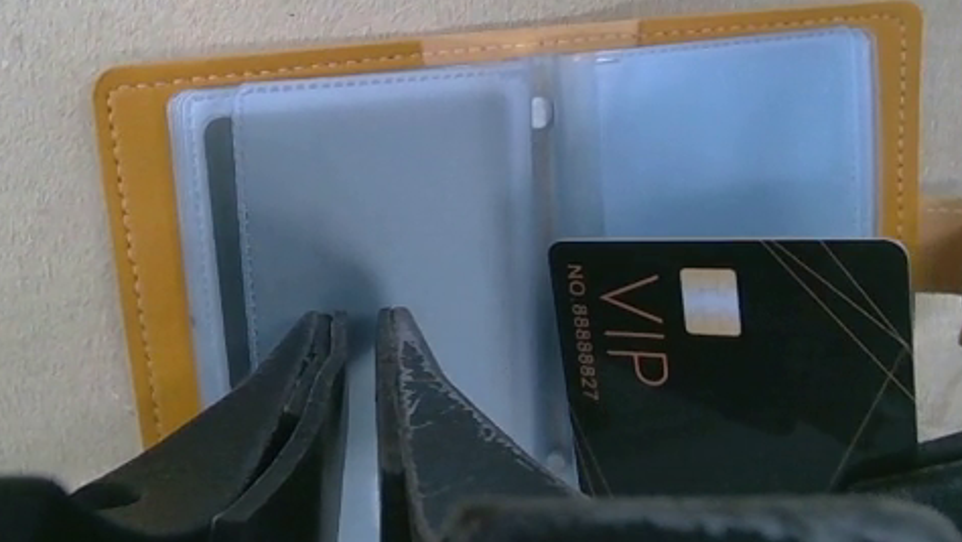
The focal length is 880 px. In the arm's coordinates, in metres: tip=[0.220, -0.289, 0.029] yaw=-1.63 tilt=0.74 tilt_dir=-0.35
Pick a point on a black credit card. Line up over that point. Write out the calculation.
Black credit card: pixel (735, 342)
Where the gripper would land: (338, 302)
Gap right in the picture ≈ 0.053 m
Gap up in the picture ≈ 0.002 m
Picture right, in the arm's axes = (cos(yaw), sin(yaw)) = (cos(-1.63), sin(-1.63)) = (-0.059, -0.998)
Picture up, in the arm's axes = (-sin(yaw), cos(yaw)) = (0.998, -0.059)
Move = gap right × picture right + gap up × picture up = 0.053 × (-0.059, -0.998) + 0.002 × (0.998, -0.059) = (-0.001, -0.053) m
Target = tip + move = (0.220, -0.289) + (-0.001, -0.053) = (0.219, -0.342) m
Length of the move = √((-0.001)² + (-0.053)²) = 0.053 m
Lined up to begin with (within 0.02 m)? 0.053 ≥ 0.02, so no
